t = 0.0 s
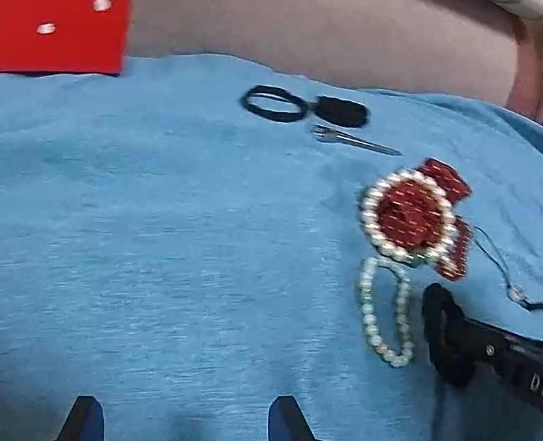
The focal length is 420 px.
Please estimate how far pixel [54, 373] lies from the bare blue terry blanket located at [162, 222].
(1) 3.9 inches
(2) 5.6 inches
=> 1
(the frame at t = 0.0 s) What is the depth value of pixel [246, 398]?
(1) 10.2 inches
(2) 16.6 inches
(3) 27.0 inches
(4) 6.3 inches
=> 4
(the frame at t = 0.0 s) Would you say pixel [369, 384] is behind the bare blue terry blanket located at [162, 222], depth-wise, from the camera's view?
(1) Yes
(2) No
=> 2
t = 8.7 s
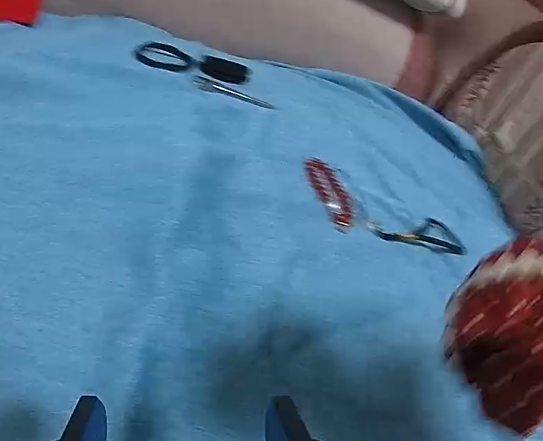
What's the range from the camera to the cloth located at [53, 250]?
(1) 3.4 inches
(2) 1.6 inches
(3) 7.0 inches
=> 3
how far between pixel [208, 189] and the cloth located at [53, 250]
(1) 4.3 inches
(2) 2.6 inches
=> 1
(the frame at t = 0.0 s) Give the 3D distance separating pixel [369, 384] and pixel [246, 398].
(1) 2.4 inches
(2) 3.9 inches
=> 1
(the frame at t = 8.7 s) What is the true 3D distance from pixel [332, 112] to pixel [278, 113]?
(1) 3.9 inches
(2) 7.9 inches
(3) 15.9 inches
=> 1
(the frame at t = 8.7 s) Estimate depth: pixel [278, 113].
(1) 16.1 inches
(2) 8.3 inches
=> 1
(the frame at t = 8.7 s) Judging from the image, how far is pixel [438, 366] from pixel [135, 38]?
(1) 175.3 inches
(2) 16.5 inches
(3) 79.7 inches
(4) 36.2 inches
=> 2
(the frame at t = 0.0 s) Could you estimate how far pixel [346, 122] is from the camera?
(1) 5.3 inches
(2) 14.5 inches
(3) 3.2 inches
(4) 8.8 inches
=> 2
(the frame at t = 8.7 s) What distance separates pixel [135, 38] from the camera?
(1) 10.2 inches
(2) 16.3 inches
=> 2
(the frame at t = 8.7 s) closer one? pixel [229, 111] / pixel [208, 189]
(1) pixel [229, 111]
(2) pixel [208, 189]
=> 2
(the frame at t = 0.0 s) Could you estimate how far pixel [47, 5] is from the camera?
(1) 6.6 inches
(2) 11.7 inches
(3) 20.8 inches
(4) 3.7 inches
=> 2
